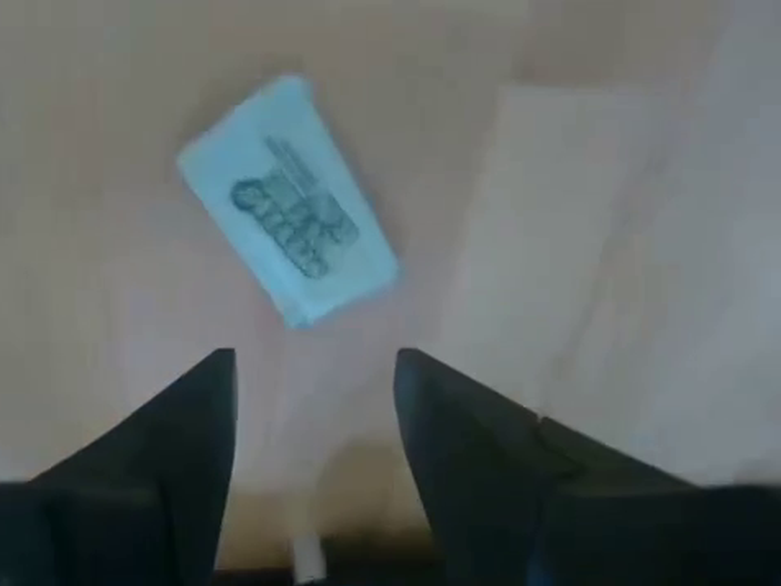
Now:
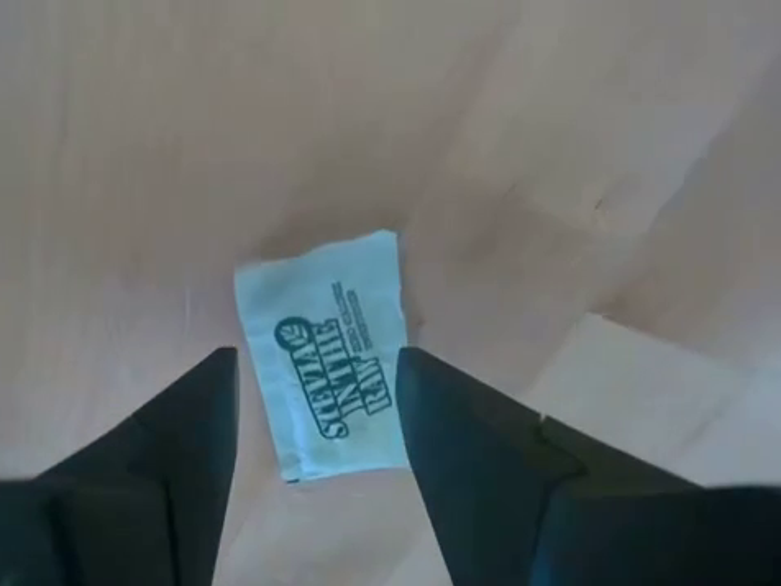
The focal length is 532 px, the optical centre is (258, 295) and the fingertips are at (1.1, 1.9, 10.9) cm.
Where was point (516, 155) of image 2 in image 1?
out of view
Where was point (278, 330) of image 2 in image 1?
[234, 197]
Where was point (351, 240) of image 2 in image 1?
[262, 94]
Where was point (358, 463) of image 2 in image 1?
[347, 292]
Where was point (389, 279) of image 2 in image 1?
[310, 118]
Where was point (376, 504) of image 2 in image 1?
[371, 330]
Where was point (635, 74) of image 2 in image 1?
out of view
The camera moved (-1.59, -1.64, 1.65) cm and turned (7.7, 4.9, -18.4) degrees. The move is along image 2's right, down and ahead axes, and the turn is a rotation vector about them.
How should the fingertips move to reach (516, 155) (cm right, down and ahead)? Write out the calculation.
In image 1: out of view, so can't triangulate
Estimated depth ~ 9.8 cm
Right of the camera = (x - centre x) * depth / focal length = (516 - 258) * 9.8 / 532 = 4.8 cm
Down from the camera = (y - centre y) * depth / focal length = (155 - 295) * 9.8 / 532 = -2.6 cm
From the fingertips = (right, down, depth) - fingertips = (4.8, -2.6, 9.8) - (1.1, 1.9, 10.9) = (3.7, -4.5, -1.1) cm
If I closed now, would that point be between the fingertips? no
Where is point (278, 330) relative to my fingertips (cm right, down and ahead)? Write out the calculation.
In image 1: (234, 197)
Lens distortion: small
Without the rotation = (234, 197) rotated by (-7.7, -4.9, 18.4) degrees = (210, 258)
Shift in y = 258 - 330 = -72 px
Pixels from centre = 258 - 295 = -37 px
Depth = (focal length * move down - pixels from centre * move ahead) / shift = (532 * (-1.64) - (-37) * 1.65) / (-72) = (-872.48 - (-61.05)) / (-72) = -811.43 / (-72) = 11.3 cm
Right of the camera = (x - centre x) * depth / focal length = (278 - 258) * 11.3 / 532 = 0.4 cm
Down from the camera = (y - centre y) * depth / focal length = (330 - 295) * 11.3 / 532 = 0.7 cm
From the fingertips = (right, down, depth) - fingertips = (0.4, 0.7, 11.3) - (1.1, 1.9, 10.9) = (-0.7, -1.2, 0.4) cm
If I closed now, would that point be between the fingertips? maybe
